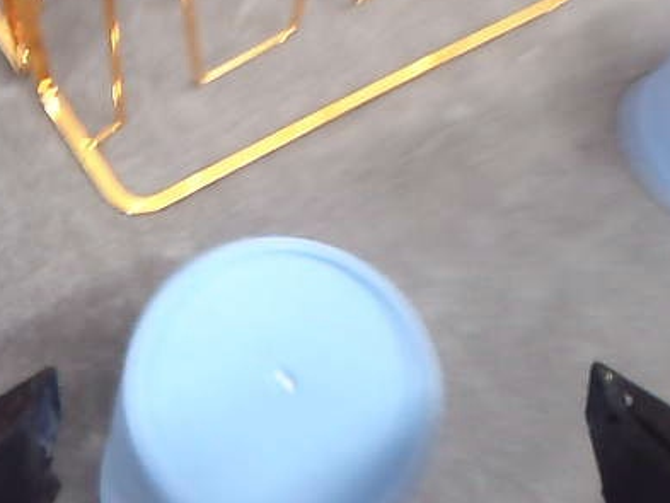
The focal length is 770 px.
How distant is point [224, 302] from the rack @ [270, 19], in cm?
20.3 centimeters
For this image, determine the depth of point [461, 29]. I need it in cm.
33.2 centimeters
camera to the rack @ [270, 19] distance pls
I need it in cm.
31.8 centimeters
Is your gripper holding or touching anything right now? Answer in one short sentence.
No, the gripper's jaws are open and don't appear to be touching anything.
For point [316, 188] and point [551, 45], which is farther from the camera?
Point [551, 45]
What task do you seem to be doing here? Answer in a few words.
Probably picking up a blue cup
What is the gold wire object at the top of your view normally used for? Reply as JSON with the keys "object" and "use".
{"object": "wire rack", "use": "holding or organizing items"}
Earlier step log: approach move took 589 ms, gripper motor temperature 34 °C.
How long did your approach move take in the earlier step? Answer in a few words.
589 ms
